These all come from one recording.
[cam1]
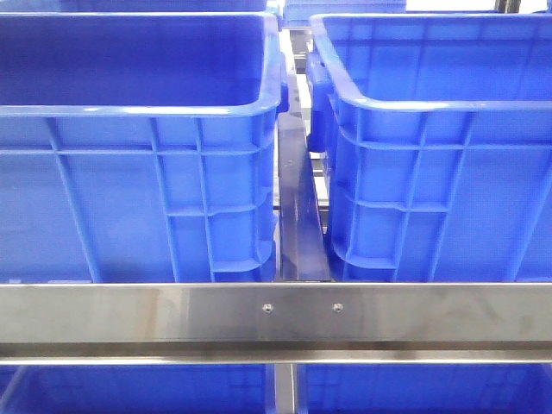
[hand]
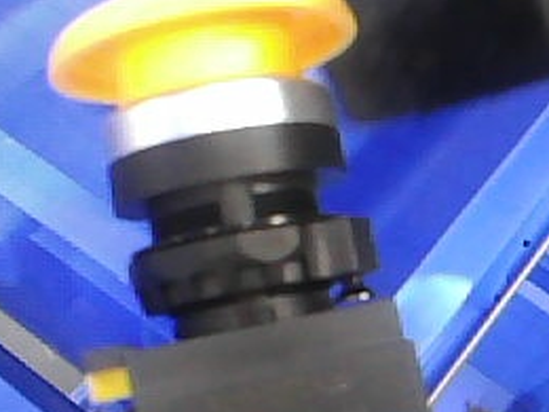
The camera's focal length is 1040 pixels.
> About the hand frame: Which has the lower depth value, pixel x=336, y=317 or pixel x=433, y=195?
pixel x=336, y=317
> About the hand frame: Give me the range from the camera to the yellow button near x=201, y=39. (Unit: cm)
12.1 centimetres
